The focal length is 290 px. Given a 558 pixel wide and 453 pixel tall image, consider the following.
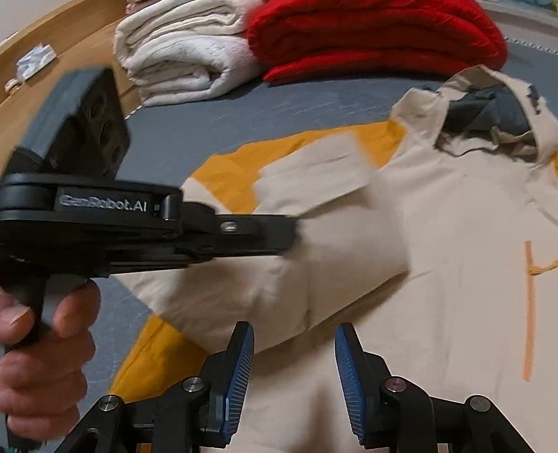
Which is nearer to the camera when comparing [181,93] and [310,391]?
[310,391]

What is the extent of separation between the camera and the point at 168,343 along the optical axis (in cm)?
26.5

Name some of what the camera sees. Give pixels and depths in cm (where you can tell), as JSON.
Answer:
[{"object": "folded red blanket", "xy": [376, 23], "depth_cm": 44.4}, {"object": "sleeve", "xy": [329, 197]}, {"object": "blue-grey bed", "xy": [291, 108], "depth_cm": 56.3}]

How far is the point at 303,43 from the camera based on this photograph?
0.563 meters

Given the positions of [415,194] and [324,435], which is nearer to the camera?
[324,435]

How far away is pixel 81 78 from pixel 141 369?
268 mm

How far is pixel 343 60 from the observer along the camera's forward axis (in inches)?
22.06

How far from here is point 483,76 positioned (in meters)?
0.363

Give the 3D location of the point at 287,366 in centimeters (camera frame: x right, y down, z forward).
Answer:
(0.6, 10.9, 20.9)

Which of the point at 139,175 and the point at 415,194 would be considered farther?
the point at 139,175

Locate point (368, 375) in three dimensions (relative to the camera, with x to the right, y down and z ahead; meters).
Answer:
(0.029, 0.049, 0.083)

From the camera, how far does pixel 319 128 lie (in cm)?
47.8

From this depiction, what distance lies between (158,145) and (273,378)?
2.099 ft

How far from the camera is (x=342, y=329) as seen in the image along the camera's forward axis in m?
0.113

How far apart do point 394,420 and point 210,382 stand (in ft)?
0.187

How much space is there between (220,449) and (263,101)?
65.5cm

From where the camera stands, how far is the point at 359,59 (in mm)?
541

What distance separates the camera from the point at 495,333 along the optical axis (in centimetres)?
17.3
